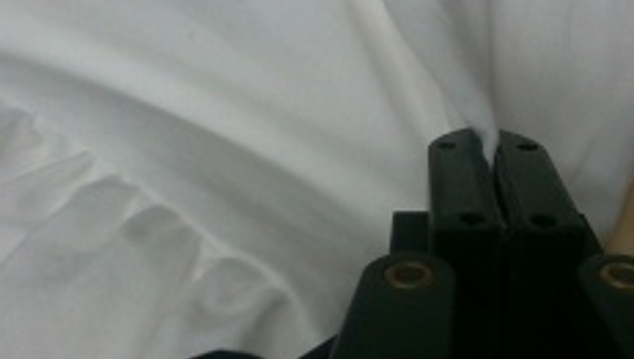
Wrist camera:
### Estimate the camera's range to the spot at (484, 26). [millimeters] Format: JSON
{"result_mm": 114}

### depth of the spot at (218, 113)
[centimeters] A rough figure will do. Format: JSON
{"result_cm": 13}

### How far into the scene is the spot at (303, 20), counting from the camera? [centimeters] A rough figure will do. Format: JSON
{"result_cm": 13}

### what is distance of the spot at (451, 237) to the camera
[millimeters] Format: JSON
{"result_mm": 74}

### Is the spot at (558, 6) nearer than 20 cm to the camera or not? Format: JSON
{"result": true}

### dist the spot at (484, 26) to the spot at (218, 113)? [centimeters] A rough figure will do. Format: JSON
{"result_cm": 6}

